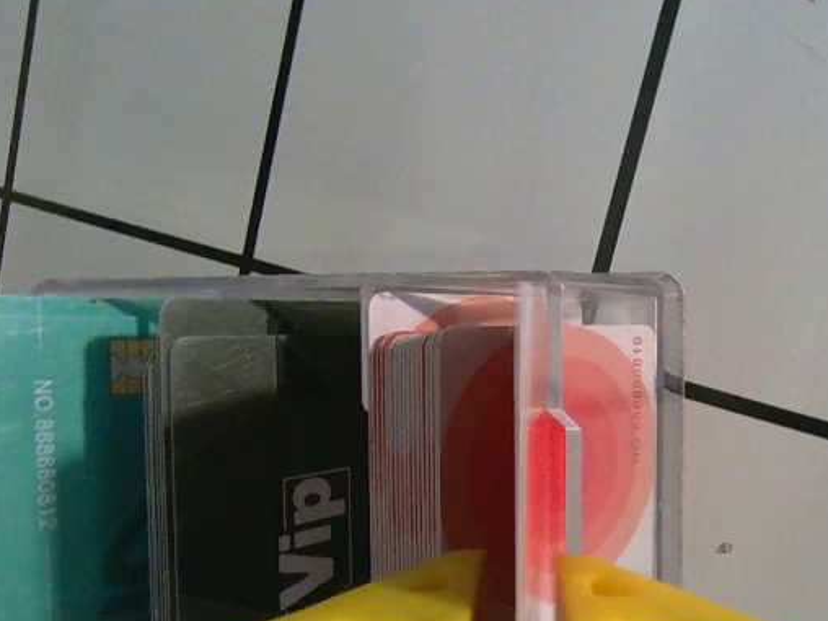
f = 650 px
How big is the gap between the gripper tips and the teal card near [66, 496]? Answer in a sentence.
The teal card near [66, 496] sits 0.087 meters from the gripper's fingertips.
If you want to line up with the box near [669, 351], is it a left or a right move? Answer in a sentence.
For alignment with the box near [669, 351], the direction of travel is right.
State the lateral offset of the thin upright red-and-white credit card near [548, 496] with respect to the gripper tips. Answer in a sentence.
For the fingers to line up with the thin upright red-and-white credit card near [548, 496], the hand should shift 0.005 meters right.
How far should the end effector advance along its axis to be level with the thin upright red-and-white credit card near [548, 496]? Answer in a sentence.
Counting only the direction the gripper points, the thin upright red-and-white credit card near [548, 496] is ahead of the jaw tips by 0.019 meters.
